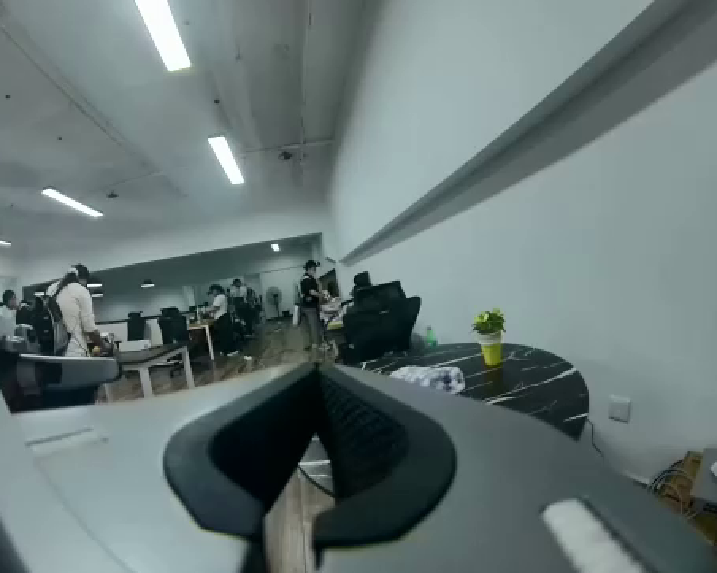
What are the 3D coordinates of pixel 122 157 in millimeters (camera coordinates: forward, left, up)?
(2028, 3224, 1675)

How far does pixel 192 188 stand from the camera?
11.239ft

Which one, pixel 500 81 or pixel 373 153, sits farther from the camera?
pixel 373 153

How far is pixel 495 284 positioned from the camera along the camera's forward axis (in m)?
1.186

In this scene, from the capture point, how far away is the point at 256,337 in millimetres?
5128

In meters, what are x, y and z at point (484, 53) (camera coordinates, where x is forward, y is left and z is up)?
(0.612, -0.525, 0.848)

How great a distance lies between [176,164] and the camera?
2650 millimetres

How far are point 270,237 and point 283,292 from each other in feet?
4.586

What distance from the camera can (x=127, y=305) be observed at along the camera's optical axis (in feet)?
12.739

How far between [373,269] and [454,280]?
1611 mm

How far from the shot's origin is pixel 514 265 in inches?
40.85

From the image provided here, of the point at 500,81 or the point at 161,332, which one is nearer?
the point at 500,81

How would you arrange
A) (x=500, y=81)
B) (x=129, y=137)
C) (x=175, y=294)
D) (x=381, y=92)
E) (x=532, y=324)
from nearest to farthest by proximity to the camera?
(x=500, y=81) < (x=532, y=324) < (x=381, y=92) < (x=129, y=137) < (x=175, y=294)

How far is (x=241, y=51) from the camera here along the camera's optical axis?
1.377 m

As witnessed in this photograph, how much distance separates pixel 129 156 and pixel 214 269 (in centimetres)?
288.4

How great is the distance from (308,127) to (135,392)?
434.2 cm

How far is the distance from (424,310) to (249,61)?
2841mm

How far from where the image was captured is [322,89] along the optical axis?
2.001 meters

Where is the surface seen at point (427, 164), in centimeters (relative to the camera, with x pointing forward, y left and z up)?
(123.7, -40.9, 67.6)

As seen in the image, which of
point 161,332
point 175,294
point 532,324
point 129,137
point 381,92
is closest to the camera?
point 532,324

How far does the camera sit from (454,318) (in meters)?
1.616

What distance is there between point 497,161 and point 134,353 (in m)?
2.845

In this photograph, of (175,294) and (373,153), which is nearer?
(373,153)
